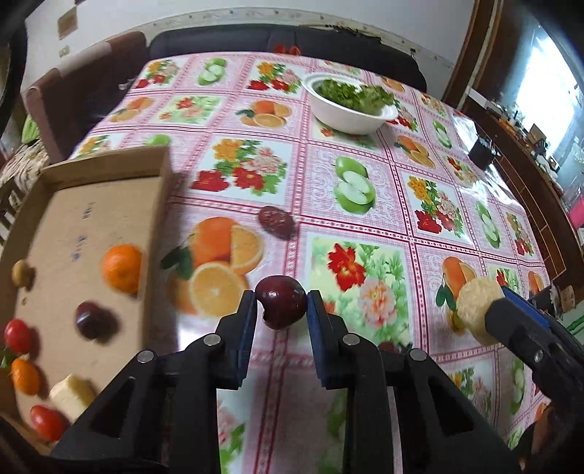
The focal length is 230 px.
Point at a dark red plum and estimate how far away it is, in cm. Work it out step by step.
Location: (280, 302)
Opposite edges: (263, 306), (305, 293)
Size in pixels = sqrt((305 - 263)^2 + (306 - 293)^2) = 44 px
True size ≈ 2.4 cm
Depth = focal length * true size / size in pixels = 230 * 2.4 / 44 = 12.5 cm
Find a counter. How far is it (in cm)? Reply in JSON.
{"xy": [365, 204], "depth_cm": 22.2}
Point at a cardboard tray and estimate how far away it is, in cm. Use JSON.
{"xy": [110, 175], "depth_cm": 19.4}
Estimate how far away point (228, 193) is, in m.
0.211
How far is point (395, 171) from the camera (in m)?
0.261
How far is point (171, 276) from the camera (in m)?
0.160
